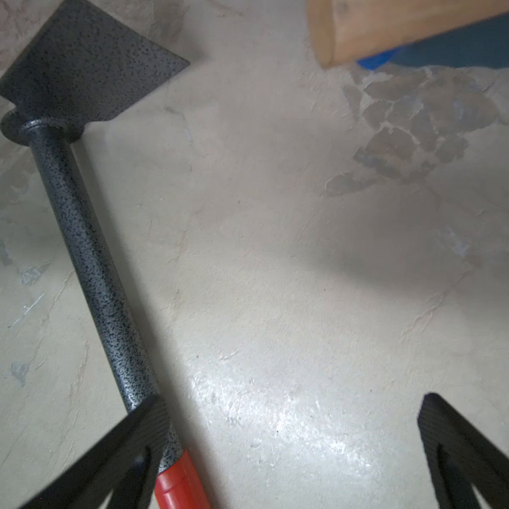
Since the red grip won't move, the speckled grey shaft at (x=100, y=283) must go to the right in the image to meet it.
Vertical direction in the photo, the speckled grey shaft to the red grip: down.
